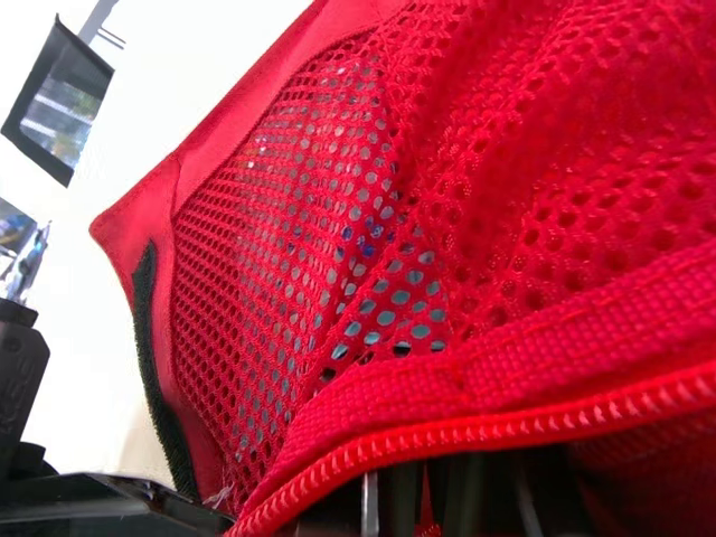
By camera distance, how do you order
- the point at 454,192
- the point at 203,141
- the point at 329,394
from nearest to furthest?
the point at 329,394 → the point at 454,192 → the point at 203,141

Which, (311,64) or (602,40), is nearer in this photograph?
(602,40)

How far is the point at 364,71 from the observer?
120mm

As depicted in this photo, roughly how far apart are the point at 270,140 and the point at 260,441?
0.105 m

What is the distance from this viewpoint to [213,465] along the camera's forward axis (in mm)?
131

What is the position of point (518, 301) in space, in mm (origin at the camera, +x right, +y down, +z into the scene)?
(27, 5, 74)

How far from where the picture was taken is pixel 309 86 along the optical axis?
0.142 meters

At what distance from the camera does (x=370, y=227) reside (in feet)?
0.338

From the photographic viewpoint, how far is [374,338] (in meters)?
0.090

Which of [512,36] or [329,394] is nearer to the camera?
[329,394]

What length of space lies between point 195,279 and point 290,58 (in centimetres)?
9.1

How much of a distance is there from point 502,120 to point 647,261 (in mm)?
38

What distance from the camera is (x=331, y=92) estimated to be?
129 millimetres

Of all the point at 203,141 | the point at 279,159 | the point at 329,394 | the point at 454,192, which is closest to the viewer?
the point at 329,394

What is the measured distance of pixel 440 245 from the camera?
92 millimetres

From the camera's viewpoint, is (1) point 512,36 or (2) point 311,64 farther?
(2) point 311,64

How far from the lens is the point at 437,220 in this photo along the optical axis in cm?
9.4

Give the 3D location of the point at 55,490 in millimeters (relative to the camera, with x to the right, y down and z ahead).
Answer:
(-67, 48, 94)

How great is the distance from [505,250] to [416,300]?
0.020 meters

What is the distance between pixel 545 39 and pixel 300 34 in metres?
0.112

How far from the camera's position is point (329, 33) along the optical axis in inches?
5.83

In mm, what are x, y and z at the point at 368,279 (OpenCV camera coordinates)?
(2, 2, 101)
